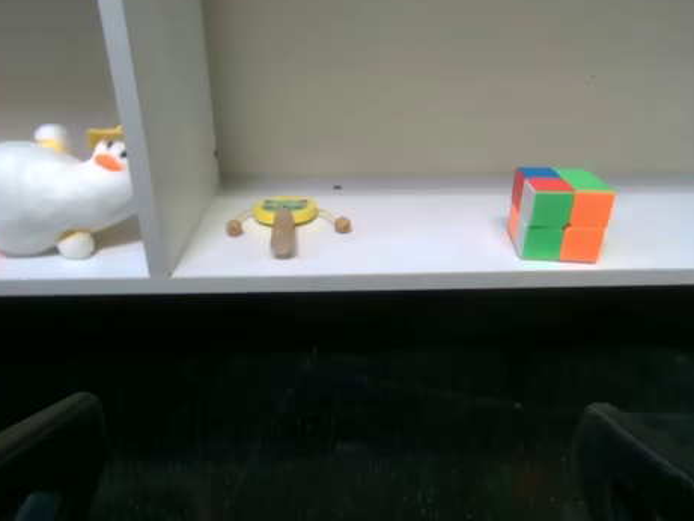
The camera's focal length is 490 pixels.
how much distance between gripper fingers and the colour cube
Round it. Answer: 27cm
In the direction the gripper is pointing, how far off is the white plush duck? Round it. Answer: 22cm
The small wooden rattle on the left side of the tool? Answer: yep
Is the white plush duck positioned to the left or right of the gripper in this frame? Answer: left
